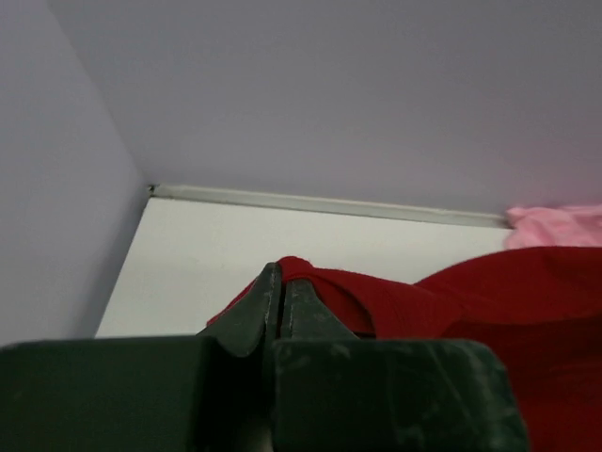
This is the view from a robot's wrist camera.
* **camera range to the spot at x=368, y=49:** 19.2 in
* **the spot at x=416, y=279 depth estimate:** 26.5 in
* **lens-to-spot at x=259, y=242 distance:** 27.7 in
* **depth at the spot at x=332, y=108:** 22.6 in
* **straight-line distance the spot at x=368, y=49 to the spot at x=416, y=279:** 15.6 in
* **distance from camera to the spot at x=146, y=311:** 24.6 in
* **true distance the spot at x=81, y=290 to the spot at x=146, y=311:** 4.3 in
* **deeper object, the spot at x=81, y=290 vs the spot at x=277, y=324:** The spot at x=81, y=290
